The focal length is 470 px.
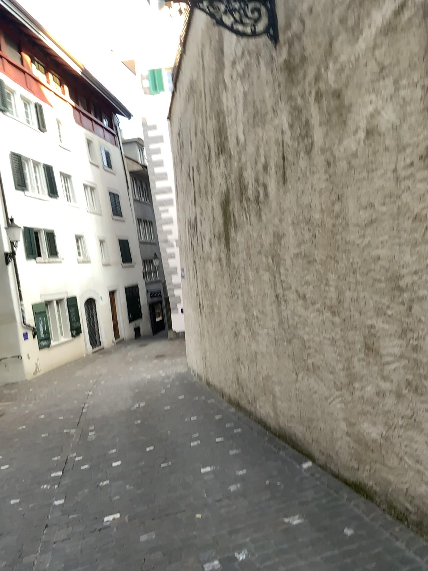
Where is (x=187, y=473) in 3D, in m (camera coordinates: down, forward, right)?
(1.69, 4.13, -0.23)

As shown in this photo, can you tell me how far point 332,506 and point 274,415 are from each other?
1823 millimetres

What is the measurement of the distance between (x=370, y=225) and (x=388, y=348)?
67 cm

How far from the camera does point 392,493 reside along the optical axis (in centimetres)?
263

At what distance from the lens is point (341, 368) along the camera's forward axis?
3166mm

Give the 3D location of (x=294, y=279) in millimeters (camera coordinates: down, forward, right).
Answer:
(-4, 3889, 669)

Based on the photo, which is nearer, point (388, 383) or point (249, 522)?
point (388, 383)

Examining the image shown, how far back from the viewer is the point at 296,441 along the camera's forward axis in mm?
4223

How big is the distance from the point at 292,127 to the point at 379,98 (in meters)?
1.30

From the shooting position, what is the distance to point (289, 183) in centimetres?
374

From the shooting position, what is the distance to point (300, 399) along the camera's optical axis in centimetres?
403

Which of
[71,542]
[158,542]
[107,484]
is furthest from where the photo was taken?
[107,484]

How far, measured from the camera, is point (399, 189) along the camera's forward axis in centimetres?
225

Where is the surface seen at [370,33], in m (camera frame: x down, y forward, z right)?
(-1.23, 2.37, 0.79)

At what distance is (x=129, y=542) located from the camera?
3041mm

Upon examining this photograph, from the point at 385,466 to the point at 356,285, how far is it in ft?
3.41

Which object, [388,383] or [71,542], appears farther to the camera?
[71,542]

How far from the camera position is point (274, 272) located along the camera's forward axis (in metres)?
4.45

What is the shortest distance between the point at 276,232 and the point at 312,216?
931 millimetres

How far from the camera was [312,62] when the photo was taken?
312 centimetres

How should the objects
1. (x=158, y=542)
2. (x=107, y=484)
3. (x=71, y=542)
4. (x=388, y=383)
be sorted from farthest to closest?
(x=107, y=484), (x=71, y=542), (x=158, y=542), (x=388, y=383)

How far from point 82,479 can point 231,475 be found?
158cm
